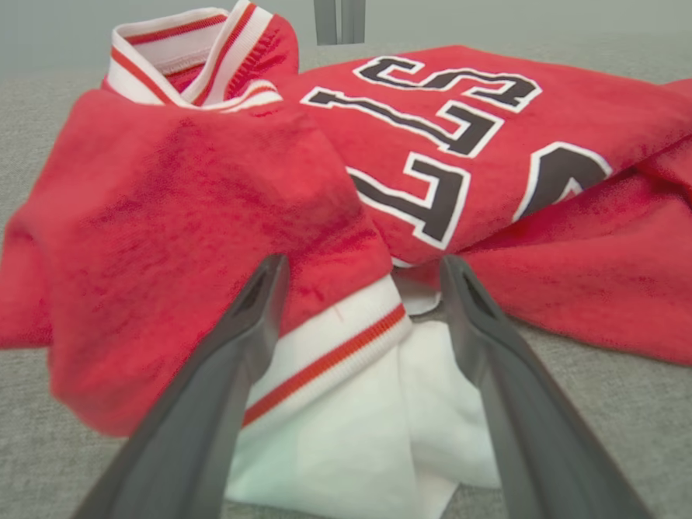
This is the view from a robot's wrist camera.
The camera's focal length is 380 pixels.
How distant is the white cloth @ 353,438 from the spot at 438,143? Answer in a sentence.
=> The straight-line distance between the spot at 438,143 and the white cloth @ 353,438 is 0.092 m.
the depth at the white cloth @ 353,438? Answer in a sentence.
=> In this image, the depth of the white cloth @ 353,438 is roughly 0.094 m.
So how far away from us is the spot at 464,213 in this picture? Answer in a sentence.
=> The scene depth at the spot at 464,213 is 0.114 m.
